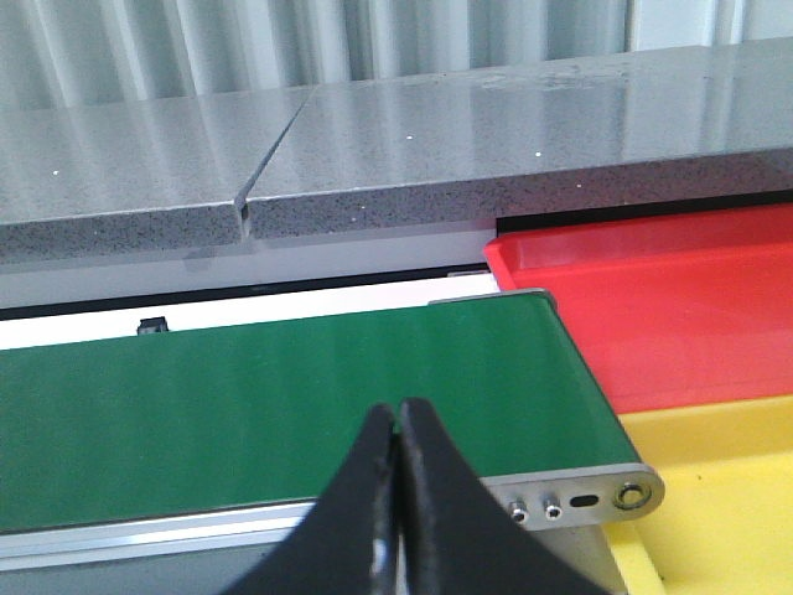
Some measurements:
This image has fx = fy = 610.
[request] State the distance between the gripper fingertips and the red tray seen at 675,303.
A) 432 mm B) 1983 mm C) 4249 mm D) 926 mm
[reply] A
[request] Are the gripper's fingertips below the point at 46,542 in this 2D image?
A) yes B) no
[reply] B
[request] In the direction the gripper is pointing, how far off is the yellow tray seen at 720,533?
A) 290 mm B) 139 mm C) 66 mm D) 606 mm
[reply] B
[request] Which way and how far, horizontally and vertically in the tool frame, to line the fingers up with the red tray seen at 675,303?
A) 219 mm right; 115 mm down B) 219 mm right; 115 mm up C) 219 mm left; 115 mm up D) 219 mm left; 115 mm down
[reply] A
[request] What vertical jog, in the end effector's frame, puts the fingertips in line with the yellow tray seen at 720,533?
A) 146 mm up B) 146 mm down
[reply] B
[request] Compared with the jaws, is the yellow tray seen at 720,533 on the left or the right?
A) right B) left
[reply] A
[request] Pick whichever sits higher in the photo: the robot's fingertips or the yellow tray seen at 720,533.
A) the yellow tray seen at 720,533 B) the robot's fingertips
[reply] B
